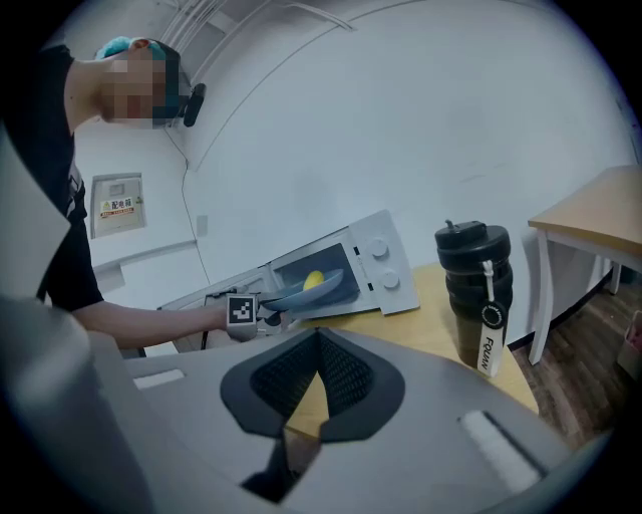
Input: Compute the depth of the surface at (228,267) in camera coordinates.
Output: I'd estimate 114.8cm.
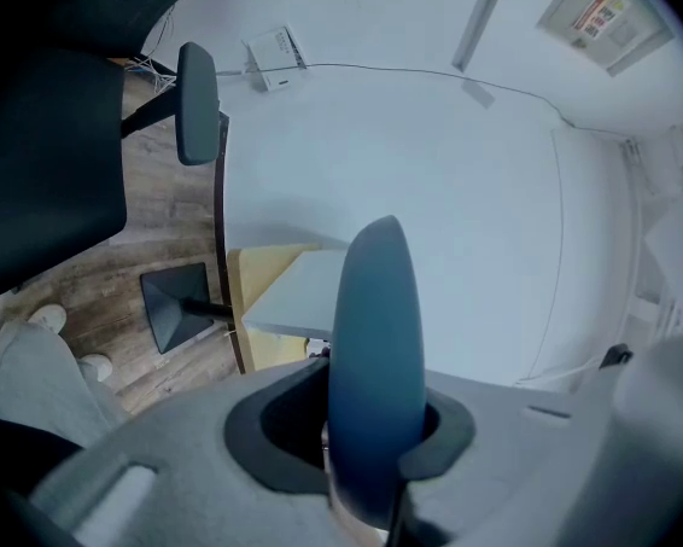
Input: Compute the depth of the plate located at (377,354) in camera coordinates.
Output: I'd estimate 7.6cm.
